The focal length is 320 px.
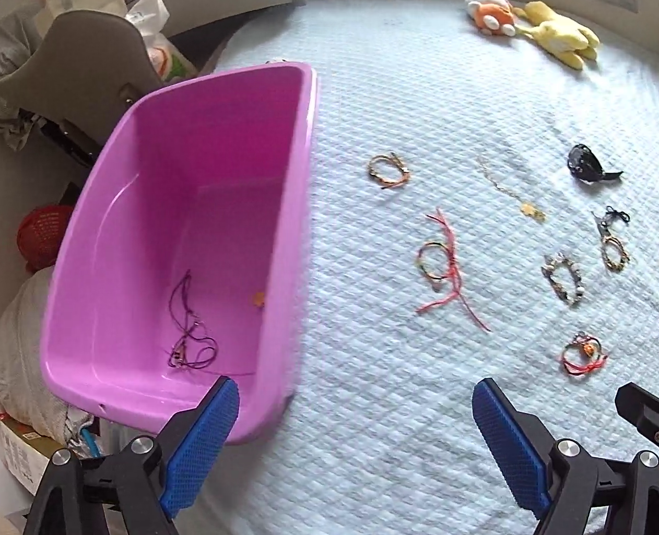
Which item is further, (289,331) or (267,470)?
(267,470)

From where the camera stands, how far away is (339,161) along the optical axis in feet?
1.514

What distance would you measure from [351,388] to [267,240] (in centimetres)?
21.9

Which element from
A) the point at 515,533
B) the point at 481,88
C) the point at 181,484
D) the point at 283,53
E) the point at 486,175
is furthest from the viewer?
the point at 283,53

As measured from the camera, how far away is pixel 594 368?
29.3 centimetres

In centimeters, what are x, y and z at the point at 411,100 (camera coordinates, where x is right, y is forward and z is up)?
(13.8, 49.9, 29.8)

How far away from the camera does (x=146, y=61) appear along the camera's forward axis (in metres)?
0.501

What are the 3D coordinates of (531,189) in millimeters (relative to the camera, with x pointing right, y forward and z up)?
(300, 404, 124)

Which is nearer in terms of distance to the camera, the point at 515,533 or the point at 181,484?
the point at 181,484

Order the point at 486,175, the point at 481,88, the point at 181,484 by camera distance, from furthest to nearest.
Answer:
1. the point at 481,88
2. the point at 486,175
3. the point at 181,484

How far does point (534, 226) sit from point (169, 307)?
0.521 meters

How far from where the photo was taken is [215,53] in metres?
0.717

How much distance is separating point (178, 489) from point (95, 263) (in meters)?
0.318

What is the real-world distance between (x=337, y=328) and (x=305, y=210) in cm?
17.8

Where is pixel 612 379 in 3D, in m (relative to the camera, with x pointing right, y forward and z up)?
(0.375, 0.281, -0.142)

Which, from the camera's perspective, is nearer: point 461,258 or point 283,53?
point 461,258

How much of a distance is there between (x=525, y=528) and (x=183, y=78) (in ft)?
3.668

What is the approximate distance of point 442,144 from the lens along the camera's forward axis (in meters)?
0.453

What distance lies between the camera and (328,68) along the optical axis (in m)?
0.565

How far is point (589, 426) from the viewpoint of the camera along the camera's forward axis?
0.873ft

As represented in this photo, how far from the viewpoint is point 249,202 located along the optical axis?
0.452 metres

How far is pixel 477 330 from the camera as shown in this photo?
343 millimetres

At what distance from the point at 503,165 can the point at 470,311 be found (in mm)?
250
